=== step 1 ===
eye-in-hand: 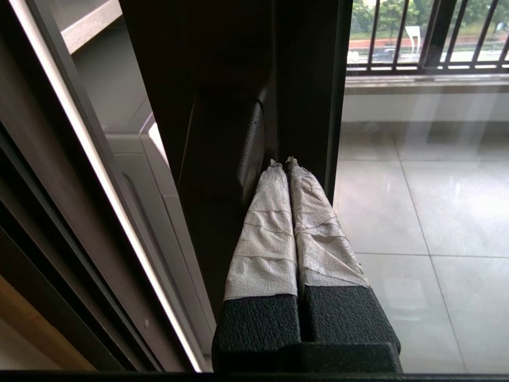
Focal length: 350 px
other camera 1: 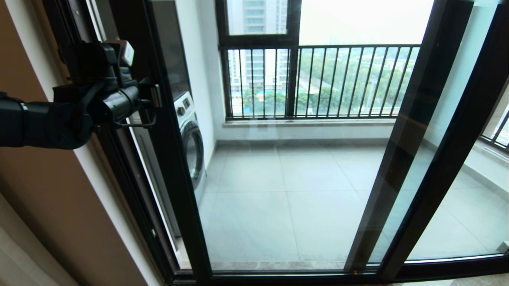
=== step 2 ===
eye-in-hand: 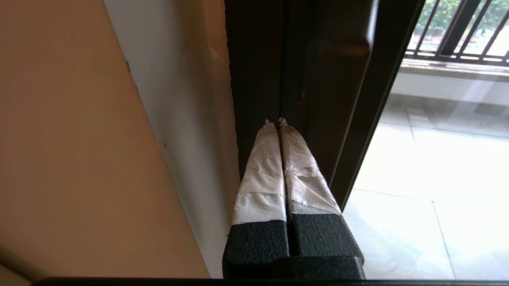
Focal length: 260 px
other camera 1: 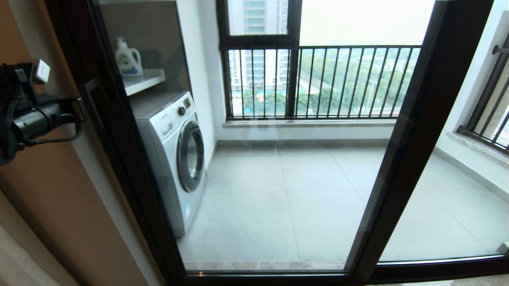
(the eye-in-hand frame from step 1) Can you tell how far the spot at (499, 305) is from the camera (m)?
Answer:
1.13 m
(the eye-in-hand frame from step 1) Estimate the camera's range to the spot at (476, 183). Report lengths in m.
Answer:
1.48 m
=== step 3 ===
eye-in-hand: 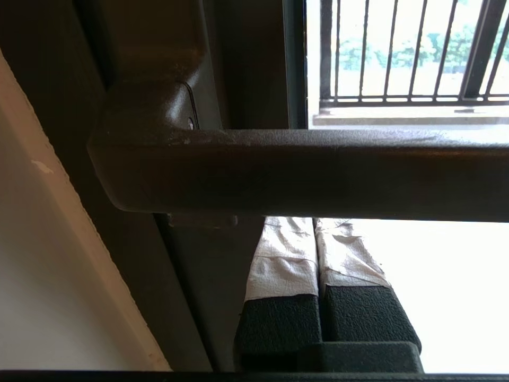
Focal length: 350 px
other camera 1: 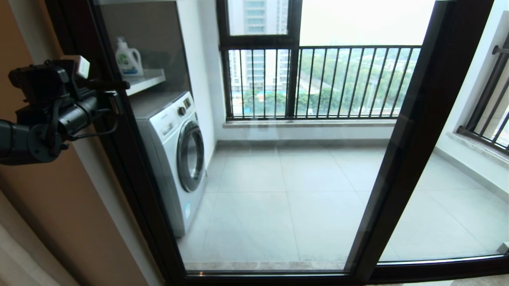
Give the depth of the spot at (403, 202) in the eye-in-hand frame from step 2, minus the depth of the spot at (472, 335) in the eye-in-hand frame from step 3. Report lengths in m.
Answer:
0.17 m
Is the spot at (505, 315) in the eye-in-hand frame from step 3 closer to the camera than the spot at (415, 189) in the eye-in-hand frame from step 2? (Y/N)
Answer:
Y
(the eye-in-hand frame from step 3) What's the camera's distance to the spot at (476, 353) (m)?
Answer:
1.00 m
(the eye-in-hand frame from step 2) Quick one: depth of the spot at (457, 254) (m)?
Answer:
1.05 m
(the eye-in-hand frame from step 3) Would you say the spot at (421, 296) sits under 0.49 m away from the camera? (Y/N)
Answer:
N
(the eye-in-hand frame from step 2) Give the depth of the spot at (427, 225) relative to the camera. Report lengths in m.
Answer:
1.13 m
